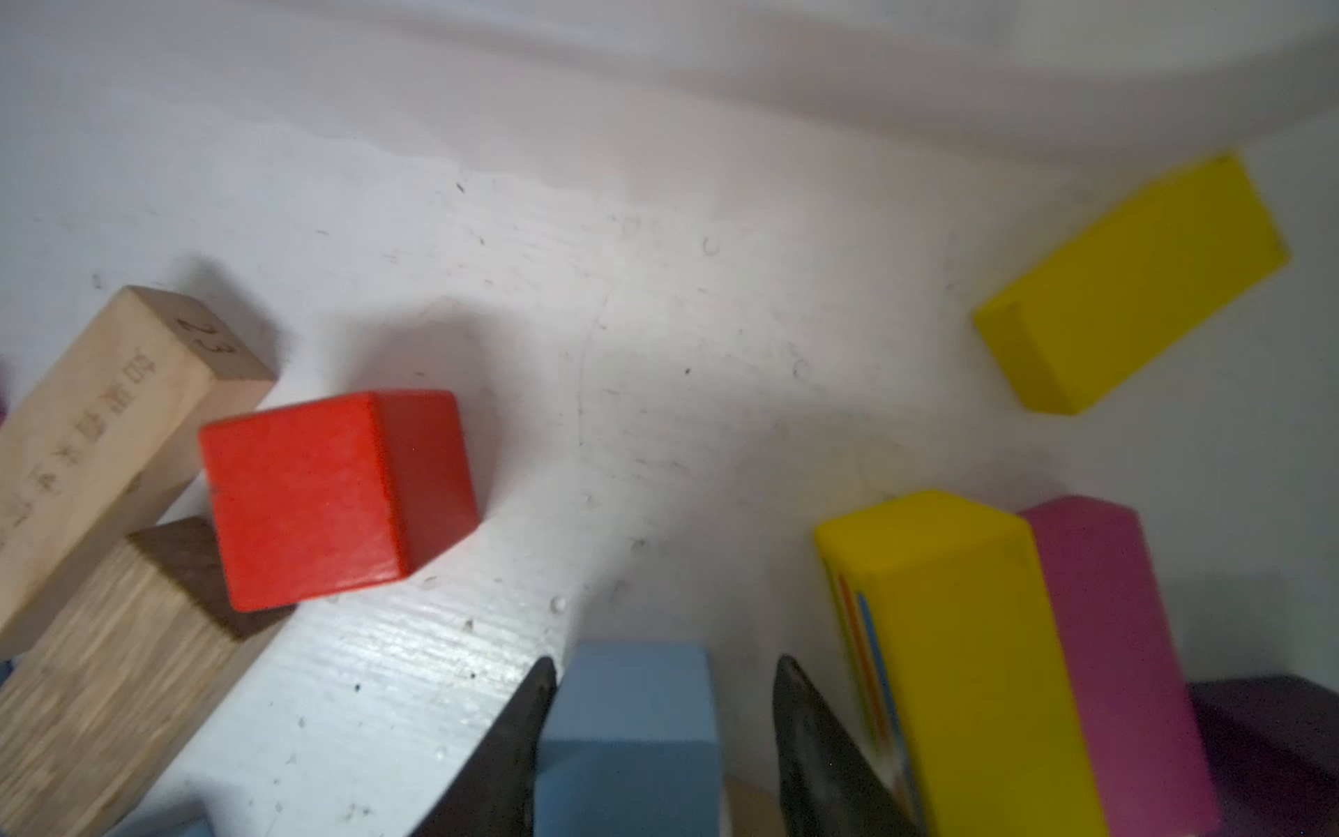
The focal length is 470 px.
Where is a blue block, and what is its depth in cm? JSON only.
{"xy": [630, 739], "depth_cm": 7.3}
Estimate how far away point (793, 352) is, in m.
0.102
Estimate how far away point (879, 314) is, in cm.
10.1
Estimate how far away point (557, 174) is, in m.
0.100
